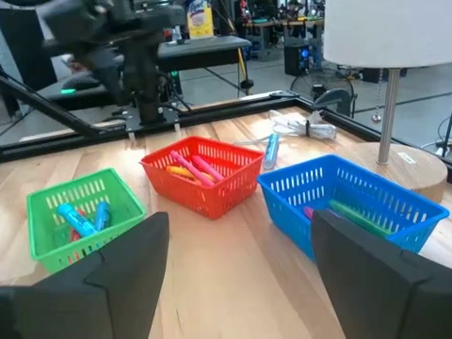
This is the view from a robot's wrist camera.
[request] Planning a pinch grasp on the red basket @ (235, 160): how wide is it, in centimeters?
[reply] The real width of the red basket @ (235, 160) is roughly 16.9 centimeters.
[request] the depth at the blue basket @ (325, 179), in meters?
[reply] The range from the camera to the blue basket @ (325, 179) is 0.387 meters.
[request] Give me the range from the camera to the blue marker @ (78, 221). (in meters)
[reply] The distance from the camera to the blue marker @ (78, 221) is 0.357 meters.
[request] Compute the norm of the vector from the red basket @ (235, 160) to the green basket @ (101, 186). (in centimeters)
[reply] distance from the red basket @ (235, 160) to the green basket @ (101, 186) is roughly 19.6 centimeters
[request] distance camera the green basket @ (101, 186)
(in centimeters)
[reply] The estimated depth of the green basket @ (101, 186) from the camera is 42.9 centimeters.
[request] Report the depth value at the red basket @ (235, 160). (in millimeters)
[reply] Seen from the camera, the red basket @ (235, 160) lies at a depth of 452 millimeters.
